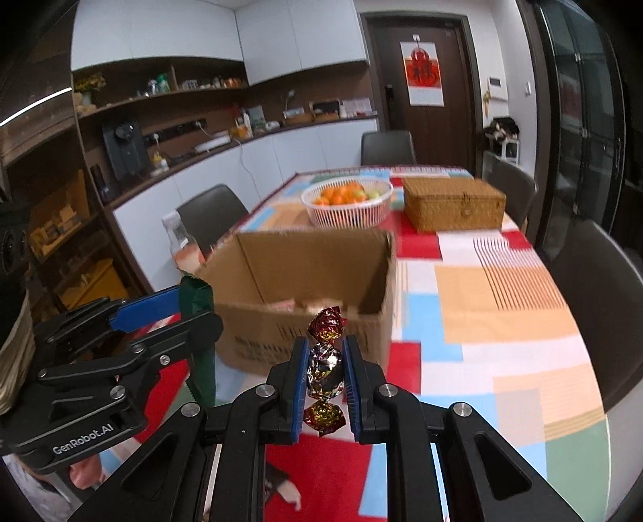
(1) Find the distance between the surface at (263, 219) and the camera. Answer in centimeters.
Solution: That's 78.1 centimeters.
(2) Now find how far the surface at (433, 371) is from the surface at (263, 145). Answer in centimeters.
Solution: About 198.4 centimeters.
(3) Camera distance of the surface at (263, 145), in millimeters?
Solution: Around 1753 millimeters.
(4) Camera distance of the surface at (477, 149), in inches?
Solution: Roughly 68.9 inches from the viewpoint.
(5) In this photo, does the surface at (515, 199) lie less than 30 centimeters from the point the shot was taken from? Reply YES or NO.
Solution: NO
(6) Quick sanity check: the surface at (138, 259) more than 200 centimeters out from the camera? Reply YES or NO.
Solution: NO
